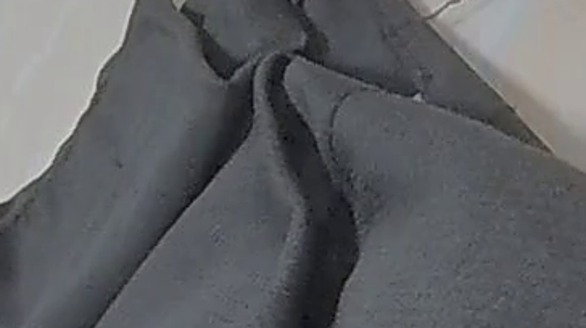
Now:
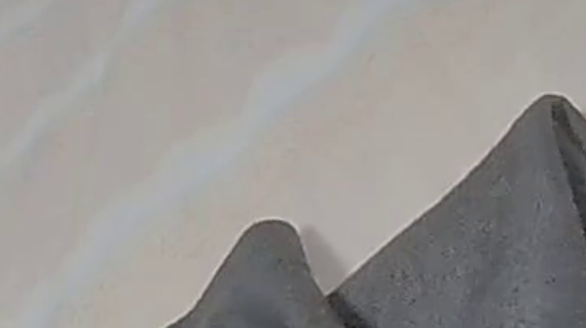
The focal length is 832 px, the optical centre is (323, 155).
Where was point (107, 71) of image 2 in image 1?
out of view
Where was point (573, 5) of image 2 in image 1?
out of view
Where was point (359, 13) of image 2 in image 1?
out of view
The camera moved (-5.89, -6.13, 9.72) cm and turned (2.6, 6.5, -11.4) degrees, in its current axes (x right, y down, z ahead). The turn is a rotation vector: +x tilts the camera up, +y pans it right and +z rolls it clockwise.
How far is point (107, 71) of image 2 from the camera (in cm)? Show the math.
In image 1: out of view, so can't triangulate
Depth by eye ~ 26.0 cm
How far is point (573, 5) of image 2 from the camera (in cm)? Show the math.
In image 1: out of view, so can't triangulate
Depth by eye ~ 16.4 cm
